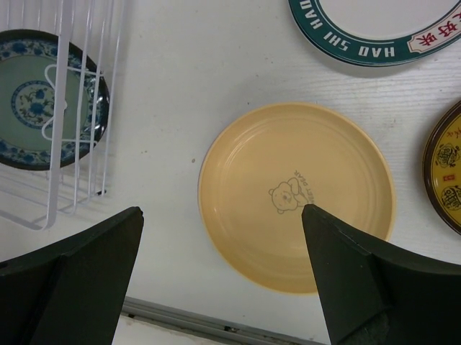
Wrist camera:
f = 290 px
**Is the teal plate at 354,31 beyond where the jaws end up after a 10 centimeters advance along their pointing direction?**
Yes.

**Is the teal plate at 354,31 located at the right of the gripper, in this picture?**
Yes.

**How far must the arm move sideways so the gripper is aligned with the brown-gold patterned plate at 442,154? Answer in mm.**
200 millimeters to the right or so.

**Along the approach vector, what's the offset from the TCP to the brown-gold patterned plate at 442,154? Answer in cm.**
Still 9.8 centimeters.

